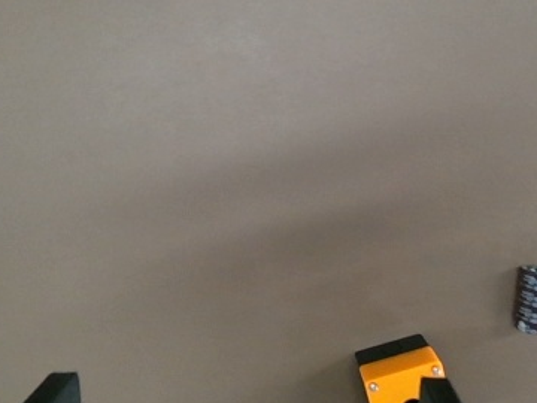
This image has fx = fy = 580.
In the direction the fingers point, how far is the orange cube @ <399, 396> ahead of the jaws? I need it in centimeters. 34.1 cm along the approach axis.
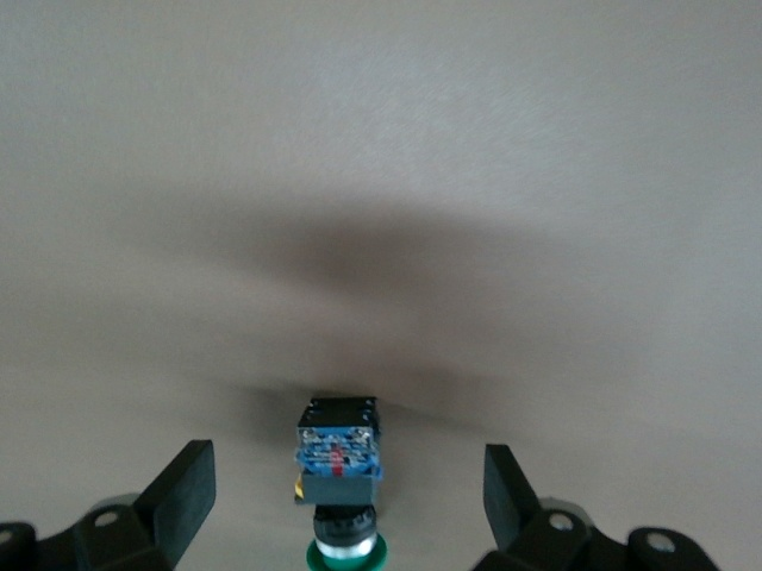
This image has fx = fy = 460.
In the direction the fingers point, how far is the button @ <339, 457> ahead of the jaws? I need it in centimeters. 3.2 cm along the approach axis.
